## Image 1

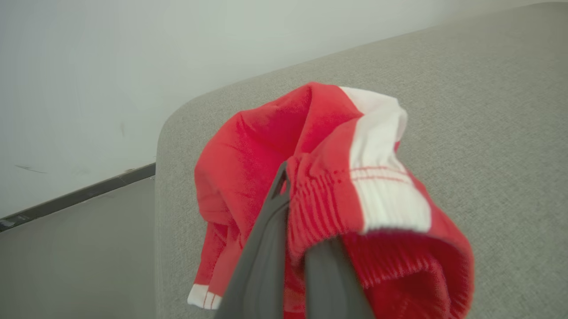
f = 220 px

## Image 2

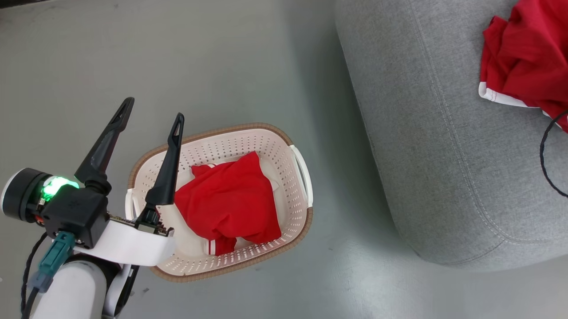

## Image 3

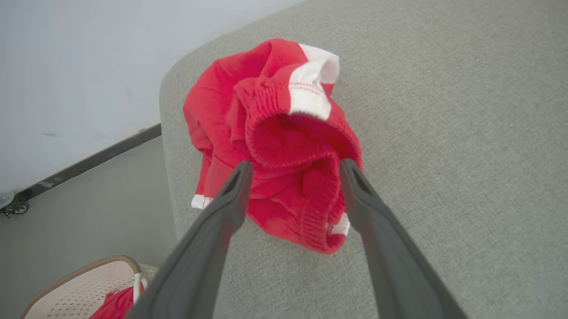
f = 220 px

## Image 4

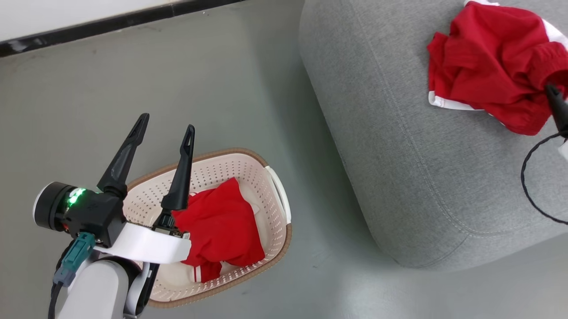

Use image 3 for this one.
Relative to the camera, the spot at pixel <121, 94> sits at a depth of 61.9cm.
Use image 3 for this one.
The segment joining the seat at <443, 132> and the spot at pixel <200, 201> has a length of 23.3cm.
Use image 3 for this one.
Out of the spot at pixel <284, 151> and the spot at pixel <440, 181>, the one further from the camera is the spot at pixel <440, 181>.
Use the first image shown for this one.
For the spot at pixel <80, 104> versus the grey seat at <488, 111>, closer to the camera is the grey seat at <488, 111>.
